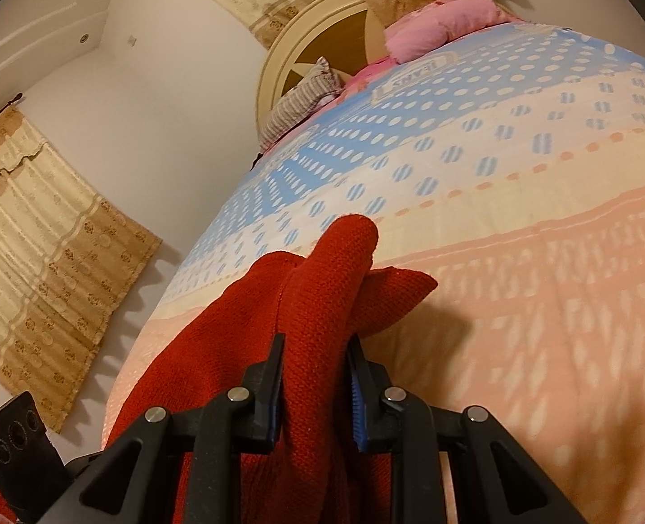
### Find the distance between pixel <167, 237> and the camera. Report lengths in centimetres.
173.7 cm

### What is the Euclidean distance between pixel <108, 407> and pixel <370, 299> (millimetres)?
984 mm

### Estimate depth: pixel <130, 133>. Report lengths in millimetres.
1590 mm

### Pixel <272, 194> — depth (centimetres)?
70.6 cm

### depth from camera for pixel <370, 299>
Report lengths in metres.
0.115 m

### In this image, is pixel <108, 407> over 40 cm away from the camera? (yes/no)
Yes

